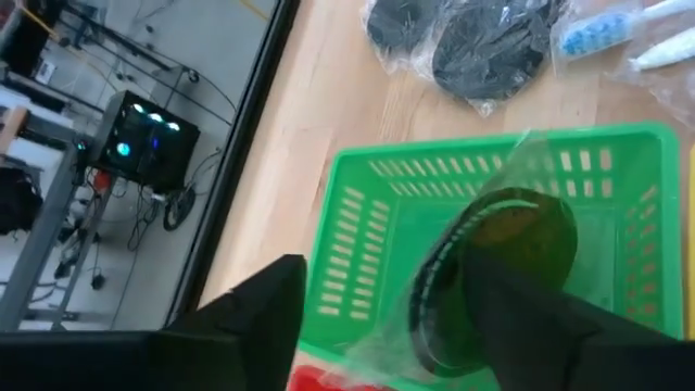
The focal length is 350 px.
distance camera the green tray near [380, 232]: The estimated depth of the green tray near [380, 232] from the camera is 22.6 cm.
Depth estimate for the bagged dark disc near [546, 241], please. The image puts the bagged dark disc near [546, 241] at a depth of 12.8 cm.
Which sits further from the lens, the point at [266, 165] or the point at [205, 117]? Depth comparison of the point at [205, 117] and the point at [266, 165]: the farther is the point at [205, 117].
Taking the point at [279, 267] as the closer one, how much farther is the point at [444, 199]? From the viewpoint, the point at [444, 199] is farther than the point at [279, 267] by approximately 12.5 cm.
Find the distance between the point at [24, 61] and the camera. From the viewpoint of this photo, the point at [24, 61] is 205.1 cm away.
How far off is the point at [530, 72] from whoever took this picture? The point at [530, 72] sits 20.9 cm from the camera.
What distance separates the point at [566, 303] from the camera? The distance from the camera to the point at [566, 303] is 7.0 cm.
